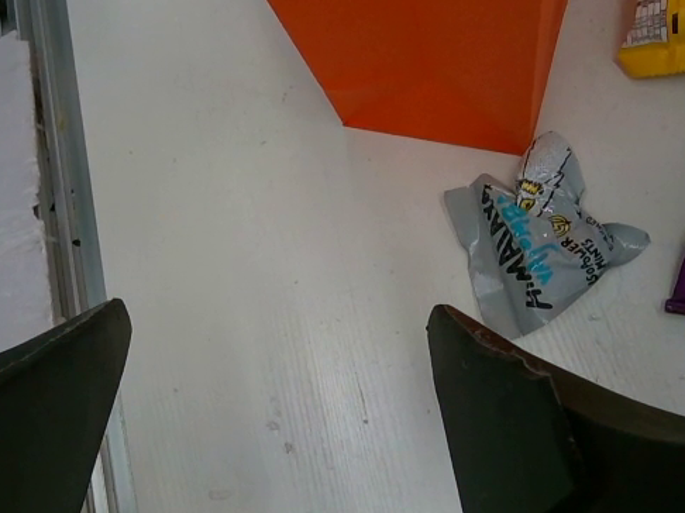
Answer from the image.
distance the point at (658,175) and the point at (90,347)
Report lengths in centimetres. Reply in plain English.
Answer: The distance separating the point at (658,175) and the point at (90,347) is roughly 29.0 centimeters.
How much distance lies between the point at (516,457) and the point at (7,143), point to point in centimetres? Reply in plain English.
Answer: A straight line from the point at (516,457) to the point at (7,143) would be 45.3 centimeters long.
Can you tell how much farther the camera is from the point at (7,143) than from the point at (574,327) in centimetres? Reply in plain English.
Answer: The range offset of the point at (7,143) beyond the point at (574,327) is 12.1 centimeters.
